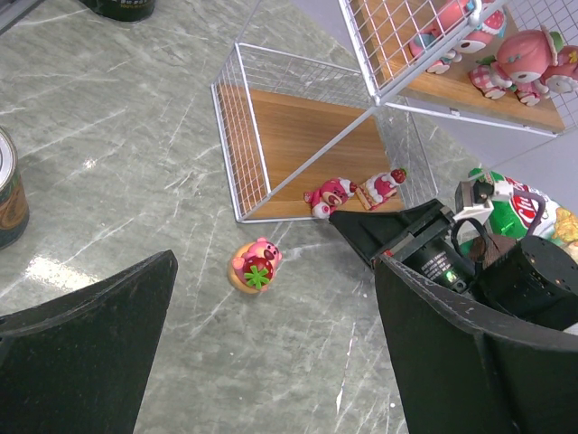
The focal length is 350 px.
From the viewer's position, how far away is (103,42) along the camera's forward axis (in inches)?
16.30

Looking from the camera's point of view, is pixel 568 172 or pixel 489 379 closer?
pixel 489 379

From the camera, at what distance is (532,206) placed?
66.7 cm

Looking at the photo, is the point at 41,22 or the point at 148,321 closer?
the point at 148,321

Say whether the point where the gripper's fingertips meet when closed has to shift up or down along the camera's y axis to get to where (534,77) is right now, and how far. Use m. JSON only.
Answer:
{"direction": "up", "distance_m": 0.132}

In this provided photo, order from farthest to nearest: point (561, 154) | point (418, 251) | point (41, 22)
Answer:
point (561, 154) → point (41, 22) → point (418, 251)

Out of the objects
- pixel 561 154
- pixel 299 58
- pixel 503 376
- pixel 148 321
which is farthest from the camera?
pixel 561 154

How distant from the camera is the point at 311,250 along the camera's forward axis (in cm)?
47.1

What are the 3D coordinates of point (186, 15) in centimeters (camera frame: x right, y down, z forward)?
(-14.3, -28.7, 49.4)

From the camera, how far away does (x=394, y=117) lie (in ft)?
2.23

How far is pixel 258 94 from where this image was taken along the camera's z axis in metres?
0.50

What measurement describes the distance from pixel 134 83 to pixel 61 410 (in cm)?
41.8

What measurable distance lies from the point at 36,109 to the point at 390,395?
52.6cm

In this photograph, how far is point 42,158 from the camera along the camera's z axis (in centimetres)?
33.9

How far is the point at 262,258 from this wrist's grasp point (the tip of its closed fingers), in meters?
0.23

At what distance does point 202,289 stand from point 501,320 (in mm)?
333

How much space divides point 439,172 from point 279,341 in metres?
0.49

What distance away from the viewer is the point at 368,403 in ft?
1.44

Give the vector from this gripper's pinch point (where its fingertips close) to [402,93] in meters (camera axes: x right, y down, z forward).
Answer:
(0.087, -0.107, 0.100)

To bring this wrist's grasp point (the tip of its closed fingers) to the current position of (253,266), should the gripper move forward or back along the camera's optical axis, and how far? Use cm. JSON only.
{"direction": "forward", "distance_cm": 21.2}

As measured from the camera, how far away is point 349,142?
1.855 ft

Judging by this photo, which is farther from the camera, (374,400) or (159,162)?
(374,400)

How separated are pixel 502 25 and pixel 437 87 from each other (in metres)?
0.05

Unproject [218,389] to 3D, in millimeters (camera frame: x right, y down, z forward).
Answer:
(-70, 171, 353)

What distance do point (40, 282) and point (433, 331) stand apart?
13.19 inches

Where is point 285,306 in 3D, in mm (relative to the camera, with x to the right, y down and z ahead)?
(-2, 104, 424)

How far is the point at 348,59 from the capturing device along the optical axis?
664mm
